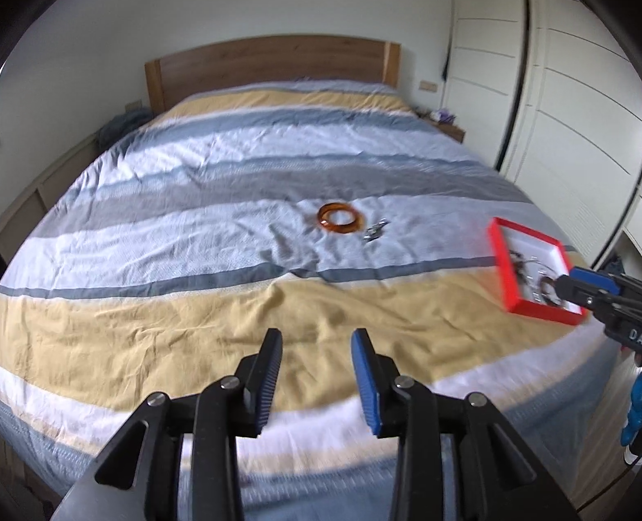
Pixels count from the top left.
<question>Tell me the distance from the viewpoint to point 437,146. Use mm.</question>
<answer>Close to 818 mm.</answer>
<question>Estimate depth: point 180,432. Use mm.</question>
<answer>The depth is 61 mm.</answer>
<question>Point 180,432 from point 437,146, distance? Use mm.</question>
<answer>They're about 1032 mm apart.</answer>
